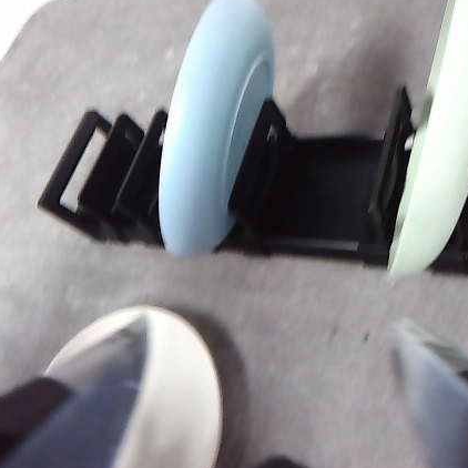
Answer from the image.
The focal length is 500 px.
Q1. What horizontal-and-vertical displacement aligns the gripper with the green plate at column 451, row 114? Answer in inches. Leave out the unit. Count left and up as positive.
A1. [-3.0, 1.7]

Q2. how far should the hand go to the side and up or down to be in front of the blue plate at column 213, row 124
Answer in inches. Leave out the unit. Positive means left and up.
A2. [1.3, 1.0]

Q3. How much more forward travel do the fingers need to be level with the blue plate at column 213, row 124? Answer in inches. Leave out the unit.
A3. 7.0

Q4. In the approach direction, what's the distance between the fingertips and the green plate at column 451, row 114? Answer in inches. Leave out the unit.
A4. 3.8

